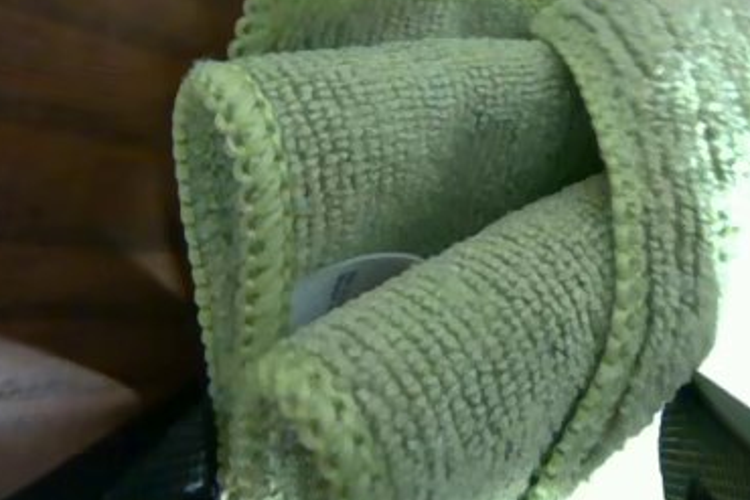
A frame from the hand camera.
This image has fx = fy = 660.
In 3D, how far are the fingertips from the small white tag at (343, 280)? The small white tag at (343, 280) is 31 mm away.
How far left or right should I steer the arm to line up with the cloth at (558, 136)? Should be 16 mm to the right.
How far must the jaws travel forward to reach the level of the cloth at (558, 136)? I'd say 11 mm.
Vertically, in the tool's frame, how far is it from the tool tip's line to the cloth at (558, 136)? 38 mm up in the tool frame.
